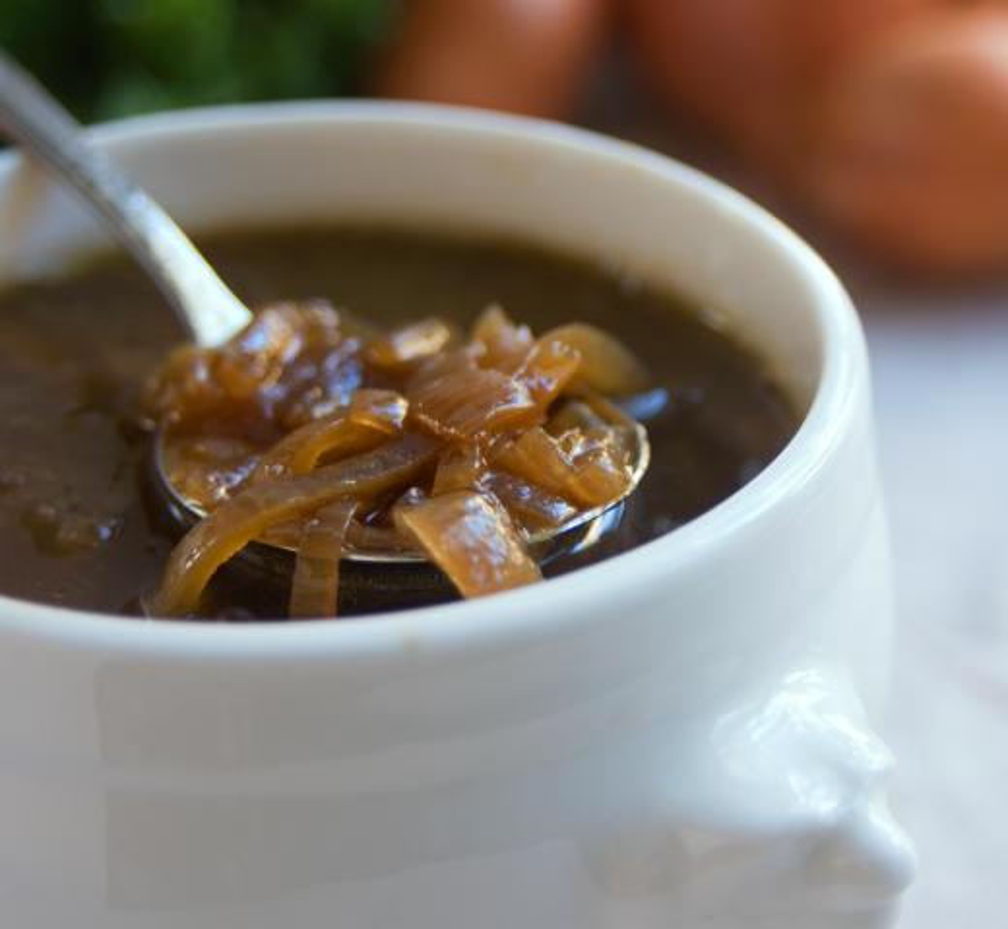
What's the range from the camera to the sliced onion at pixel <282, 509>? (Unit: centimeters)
23.0

